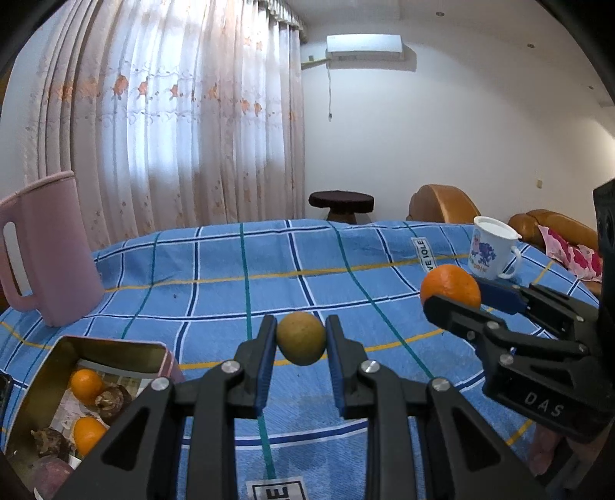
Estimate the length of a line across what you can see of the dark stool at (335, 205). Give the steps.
Real span ~ 57.8 cm
Opposite edges: (309, 202), (372, 210)
Span in the image = sqrt((372 - 309)**2 + (210 - 202)**2) = 64 px
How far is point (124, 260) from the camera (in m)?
0.332
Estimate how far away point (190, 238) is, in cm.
35.6
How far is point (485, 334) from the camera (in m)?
0.084
